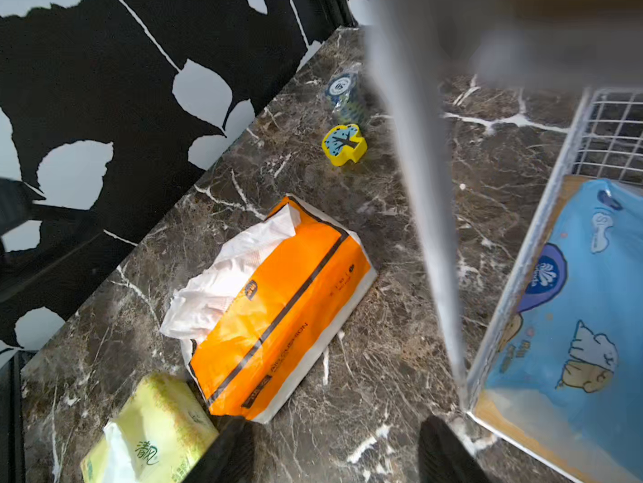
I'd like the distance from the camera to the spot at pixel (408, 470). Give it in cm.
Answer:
20.3 centimeters
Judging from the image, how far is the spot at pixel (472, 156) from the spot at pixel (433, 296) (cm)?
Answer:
14.1 centimeters
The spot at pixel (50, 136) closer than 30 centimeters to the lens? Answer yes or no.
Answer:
no
